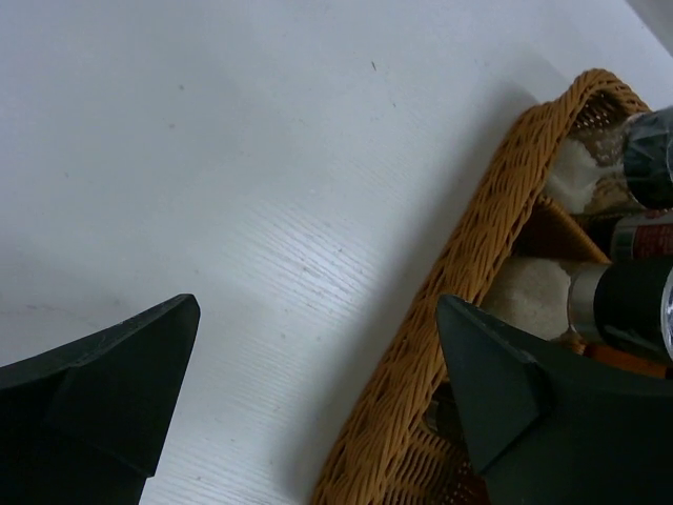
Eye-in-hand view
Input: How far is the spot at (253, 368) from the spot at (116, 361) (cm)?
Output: 16.7 cm
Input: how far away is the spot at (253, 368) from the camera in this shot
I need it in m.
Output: 0.255 m
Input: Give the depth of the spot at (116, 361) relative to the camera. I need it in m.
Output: 0.094 m
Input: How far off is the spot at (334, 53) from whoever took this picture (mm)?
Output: 282 mm
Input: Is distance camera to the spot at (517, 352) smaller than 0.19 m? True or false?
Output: true
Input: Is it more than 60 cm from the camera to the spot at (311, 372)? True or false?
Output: false
